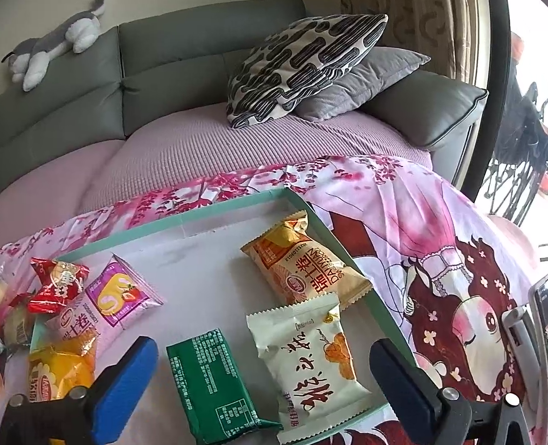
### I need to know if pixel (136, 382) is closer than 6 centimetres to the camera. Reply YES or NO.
NO

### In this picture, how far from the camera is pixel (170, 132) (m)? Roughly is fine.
0.56 metres

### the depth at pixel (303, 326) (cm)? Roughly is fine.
16 centimetres

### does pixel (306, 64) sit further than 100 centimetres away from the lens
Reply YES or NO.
NO

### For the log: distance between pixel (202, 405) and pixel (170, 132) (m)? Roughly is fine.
0.60 metres

